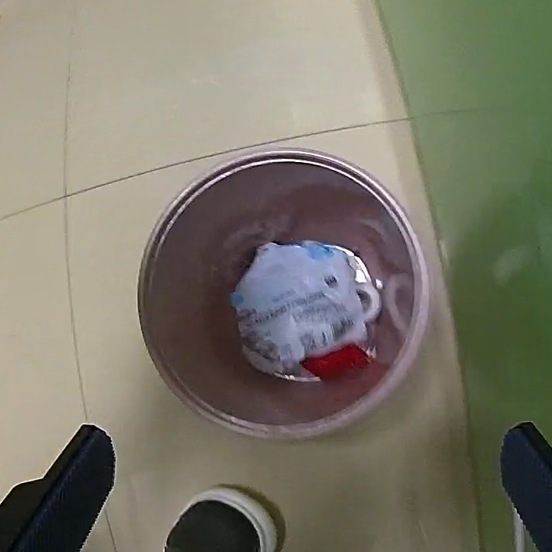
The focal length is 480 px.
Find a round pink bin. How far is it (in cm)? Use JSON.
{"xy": [179, 349], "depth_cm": 37.2}
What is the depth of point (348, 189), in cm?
36.5
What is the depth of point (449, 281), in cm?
49.4
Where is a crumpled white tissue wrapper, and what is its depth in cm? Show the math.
Position in the image: (301, 310)
Opposite edges: (239, 323), (355, 277)
Apparent size = sqrt((355 - 239)**2 + (323 - 277)**2) = 125 px
Physical size ~ 12.0 cm
Distance from the camera = focal length * physical size / apparent size = 480 * 12.0 / 125 = 46.1 cm
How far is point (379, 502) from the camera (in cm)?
50.7
